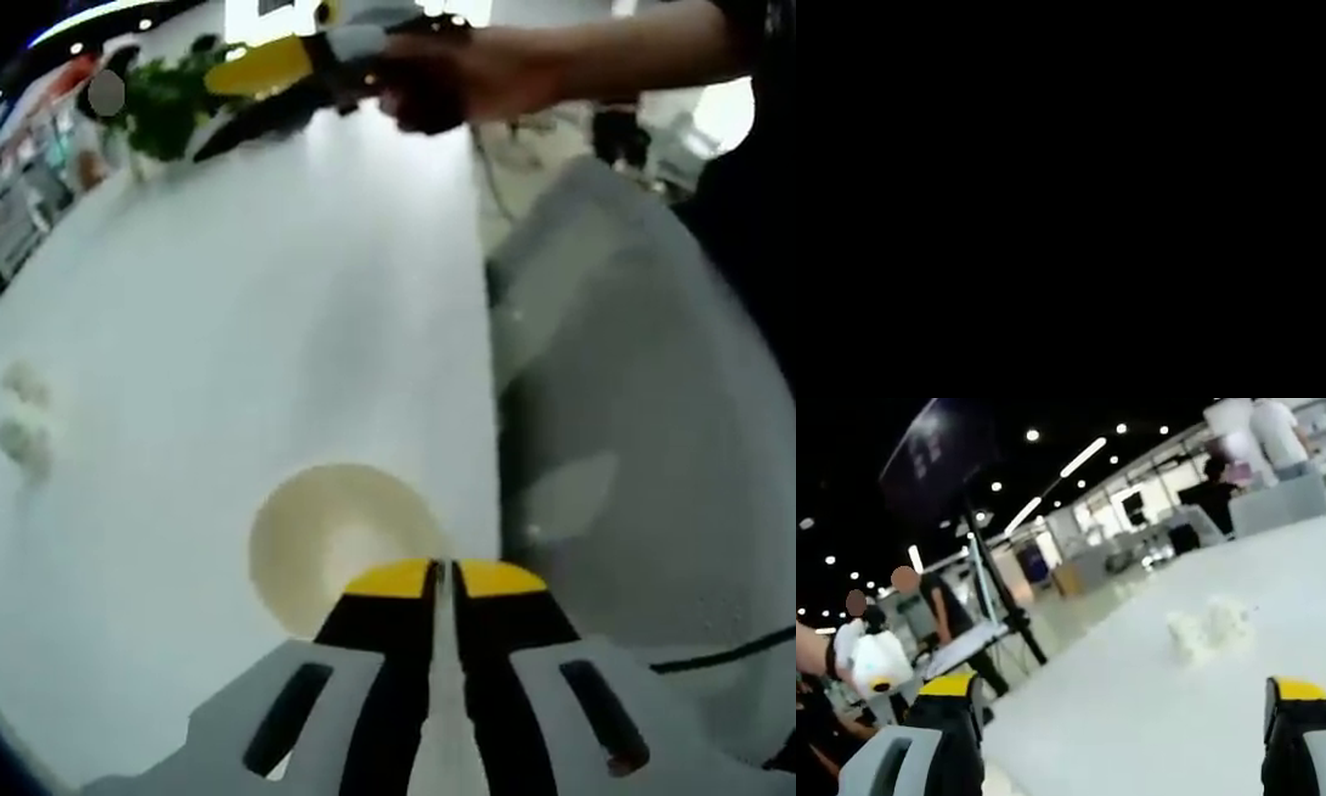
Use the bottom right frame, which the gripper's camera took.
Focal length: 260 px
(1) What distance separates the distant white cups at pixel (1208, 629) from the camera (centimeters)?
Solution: About 35.9 cm.
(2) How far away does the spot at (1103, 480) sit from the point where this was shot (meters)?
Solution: It's about 5.305 m away.
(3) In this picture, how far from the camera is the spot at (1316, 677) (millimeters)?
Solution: That's 178 mm.
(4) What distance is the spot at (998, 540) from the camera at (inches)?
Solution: 212.7 in.
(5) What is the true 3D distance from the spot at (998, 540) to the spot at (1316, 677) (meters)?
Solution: Just about 5.629 m.
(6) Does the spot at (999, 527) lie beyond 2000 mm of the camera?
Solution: Yes.
